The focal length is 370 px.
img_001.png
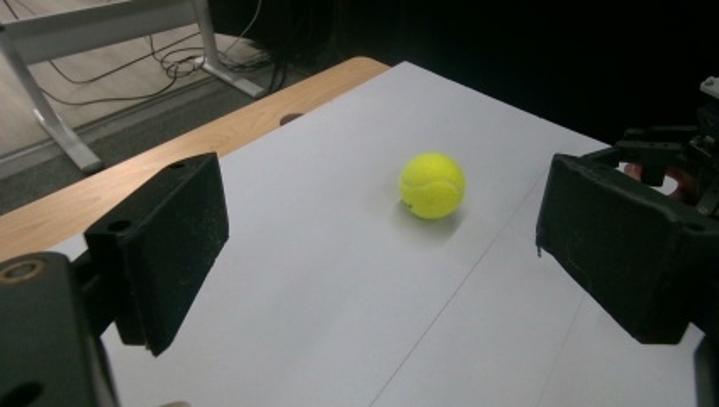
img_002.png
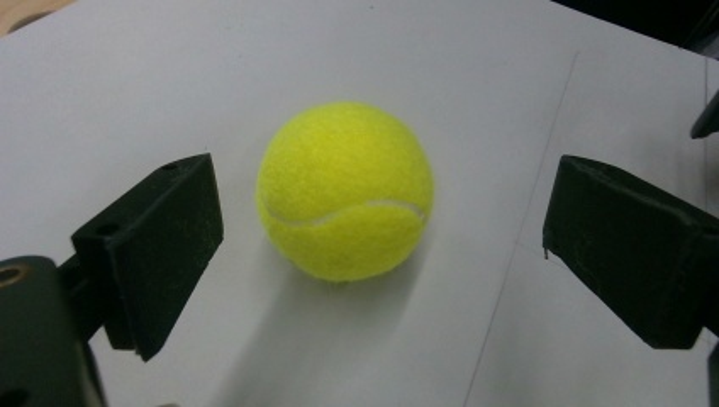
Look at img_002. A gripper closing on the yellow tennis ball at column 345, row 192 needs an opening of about six centimetres.
